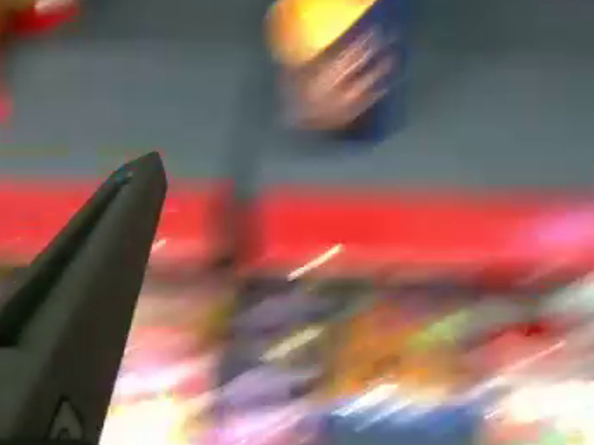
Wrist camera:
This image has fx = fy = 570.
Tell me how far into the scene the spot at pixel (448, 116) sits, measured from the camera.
About 335 mm.

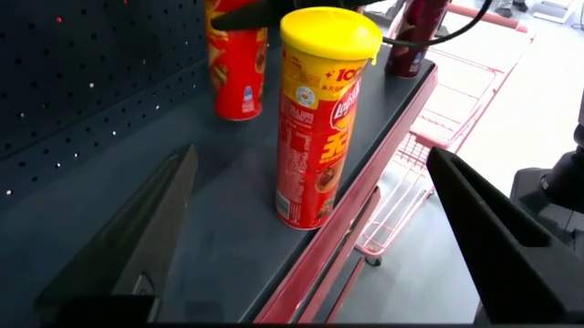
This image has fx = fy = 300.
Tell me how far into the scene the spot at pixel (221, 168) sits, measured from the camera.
About 394 mm.

